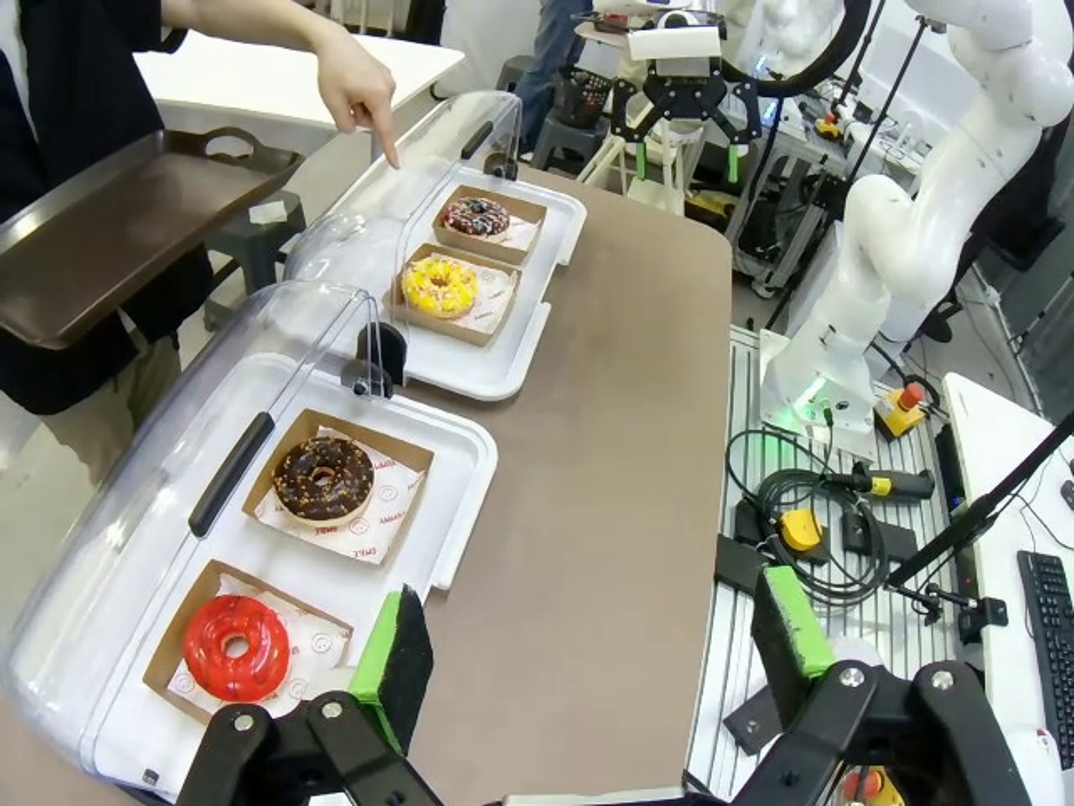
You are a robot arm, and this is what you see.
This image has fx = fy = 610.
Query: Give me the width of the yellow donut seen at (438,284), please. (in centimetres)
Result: 9.5cm
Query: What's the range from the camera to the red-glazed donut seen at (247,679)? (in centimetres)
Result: 40.5cm
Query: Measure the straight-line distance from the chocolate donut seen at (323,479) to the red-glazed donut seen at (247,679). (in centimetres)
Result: 19.8cm
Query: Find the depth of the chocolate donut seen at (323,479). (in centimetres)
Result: 53.7cm
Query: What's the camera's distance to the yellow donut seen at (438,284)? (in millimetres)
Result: 736mm
